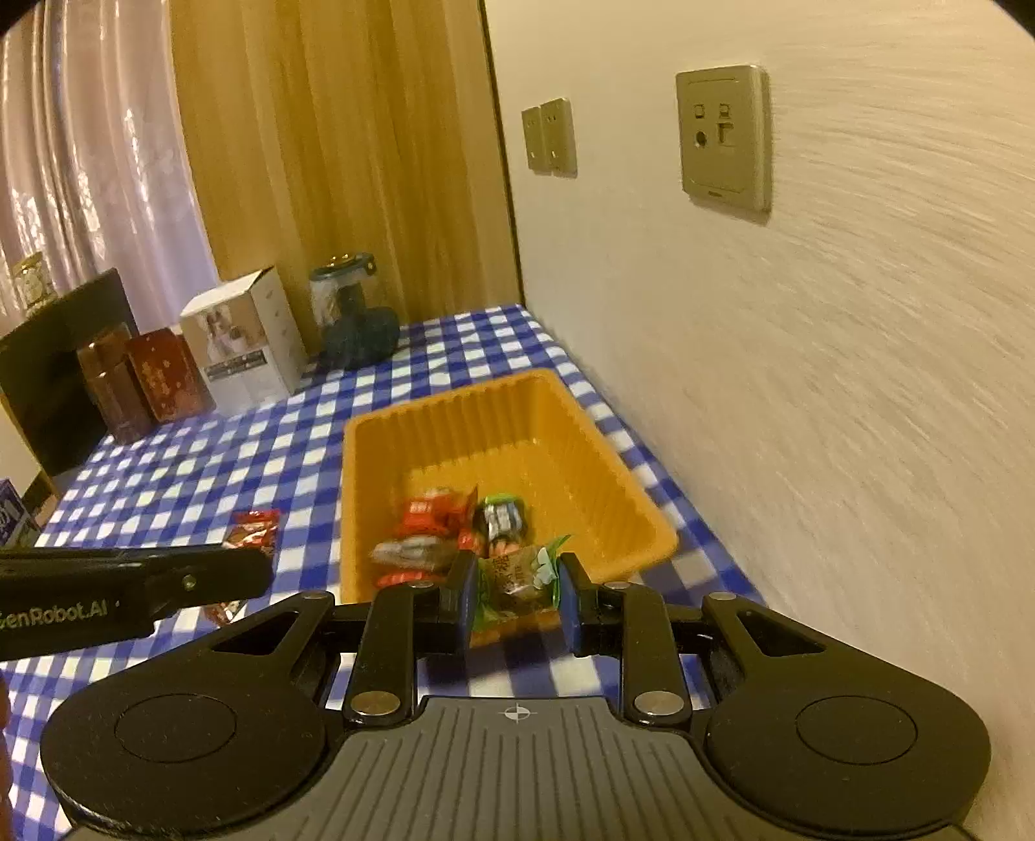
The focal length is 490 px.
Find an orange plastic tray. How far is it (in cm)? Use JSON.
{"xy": [519, 433], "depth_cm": 50.3}
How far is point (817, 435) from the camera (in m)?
0.23
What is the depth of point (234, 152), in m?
0.57
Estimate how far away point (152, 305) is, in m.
1.36
